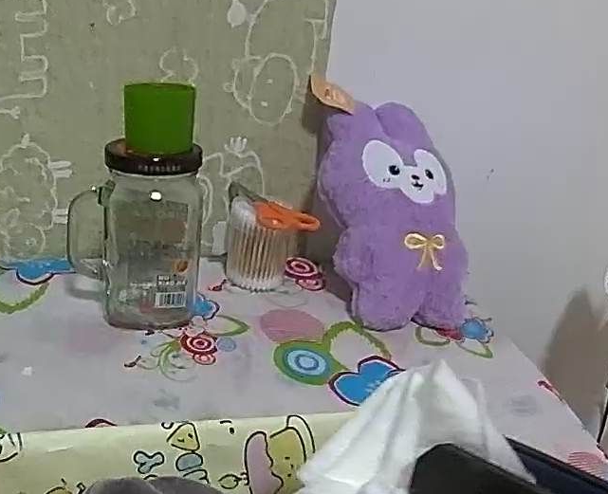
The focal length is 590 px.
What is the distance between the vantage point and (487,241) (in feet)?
2.382

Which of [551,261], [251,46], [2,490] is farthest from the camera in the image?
[551,261]

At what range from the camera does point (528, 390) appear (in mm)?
476

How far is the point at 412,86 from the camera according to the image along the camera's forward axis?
23.93 inches

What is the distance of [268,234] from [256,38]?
19.0 cm

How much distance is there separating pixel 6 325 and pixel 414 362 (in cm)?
33.5

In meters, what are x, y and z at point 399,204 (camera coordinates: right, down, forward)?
(0.086, -0.040, 0.517)

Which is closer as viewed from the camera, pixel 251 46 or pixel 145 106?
pixel 145 106

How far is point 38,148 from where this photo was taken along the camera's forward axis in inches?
19.57

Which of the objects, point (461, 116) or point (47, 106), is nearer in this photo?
point (47, 106)

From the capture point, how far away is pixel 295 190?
60.8cm

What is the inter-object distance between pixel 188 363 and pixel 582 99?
613 mm

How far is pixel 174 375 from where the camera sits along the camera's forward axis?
40.0cm

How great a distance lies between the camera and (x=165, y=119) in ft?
1.316

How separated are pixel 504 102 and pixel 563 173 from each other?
147mm

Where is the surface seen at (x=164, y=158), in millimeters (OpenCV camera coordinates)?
(-95, -64, 403)

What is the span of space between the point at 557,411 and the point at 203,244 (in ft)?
1.211

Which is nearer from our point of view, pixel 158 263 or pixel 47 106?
pixel 158 263

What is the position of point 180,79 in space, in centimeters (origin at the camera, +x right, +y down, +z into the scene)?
(-10.5, -15.9, 52.4)

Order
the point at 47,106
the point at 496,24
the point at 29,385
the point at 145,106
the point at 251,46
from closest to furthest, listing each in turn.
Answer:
1. the point at 29,385
2. the point at 145,106
3. the point at 47,106
4. the point at 251,46
5. the point at 496,24

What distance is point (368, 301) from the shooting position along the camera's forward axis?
506mm

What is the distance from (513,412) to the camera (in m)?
0.438

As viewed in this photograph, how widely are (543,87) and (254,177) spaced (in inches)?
15.17
